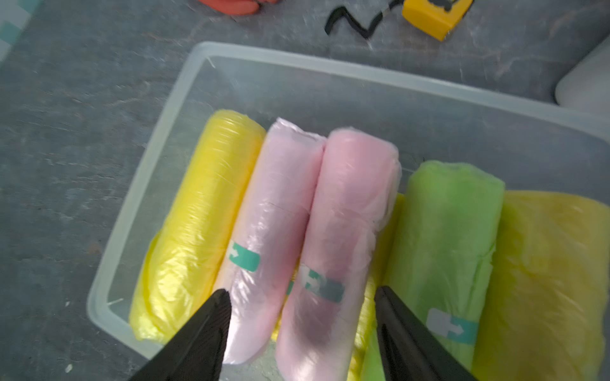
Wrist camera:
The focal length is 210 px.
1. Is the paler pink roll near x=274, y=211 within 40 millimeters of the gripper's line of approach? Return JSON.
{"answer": true}
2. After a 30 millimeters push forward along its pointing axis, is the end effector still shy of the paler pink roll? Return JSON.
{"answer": true}
